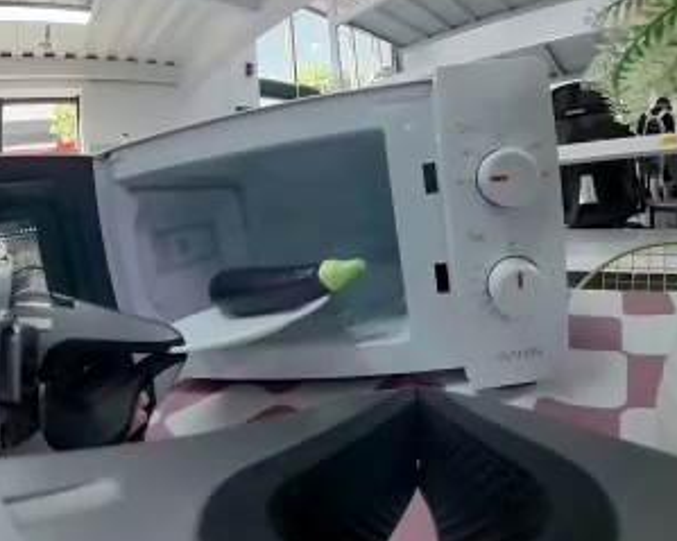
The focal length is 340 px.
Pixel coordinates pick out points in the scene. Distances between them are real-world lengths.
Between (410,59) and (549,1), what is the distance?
87.0 cm

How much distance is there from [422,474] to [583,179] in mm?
1872

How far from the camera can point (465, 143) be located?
20.2 cm

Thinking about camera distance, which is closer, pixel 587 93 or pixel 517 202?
pixel 517 202

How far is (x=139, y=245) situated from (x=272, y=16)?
10.305 feet

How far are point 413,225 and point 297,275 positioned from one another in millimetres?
100

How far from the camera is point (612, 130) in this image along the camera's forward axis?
1.170 metres

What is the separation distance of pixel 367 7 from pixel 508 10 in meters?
0.733

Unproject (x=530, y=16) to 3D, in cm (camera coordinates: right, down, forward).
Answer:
(91.7, -129.2, 126.5)

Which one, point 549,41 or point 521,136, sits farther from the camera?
point 549,41

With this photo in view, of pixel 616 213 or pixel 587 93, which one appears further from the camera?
pixel 616 213

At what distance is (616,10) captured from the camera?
74 mm

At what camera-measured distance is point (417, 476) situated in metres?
0.106

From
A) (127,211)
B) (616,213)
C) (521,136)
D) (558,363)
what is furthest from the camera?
(616,213)

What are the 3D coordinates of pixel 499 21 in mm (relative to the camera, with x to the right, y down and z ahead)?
(787, -1314, 1380)

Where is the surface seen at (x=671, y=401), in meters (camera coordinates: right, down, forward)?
(0.145, 0.067, 0.106)

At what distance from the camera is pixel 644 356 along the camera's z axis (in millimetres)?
227

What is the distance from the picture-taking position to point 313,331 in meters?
0.329

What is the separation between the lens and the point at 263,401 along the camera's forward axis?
321 mm

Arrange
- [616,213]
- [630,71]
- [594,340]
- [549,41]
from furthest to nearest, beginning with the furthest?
[616,213] → [549,41] → [594,340] → [630,71]

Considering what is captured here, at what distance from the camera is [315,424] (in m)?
0.089

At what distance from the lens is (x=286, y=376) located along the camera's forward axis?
32.1 cm

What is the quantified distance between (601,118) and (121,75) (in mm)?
4595
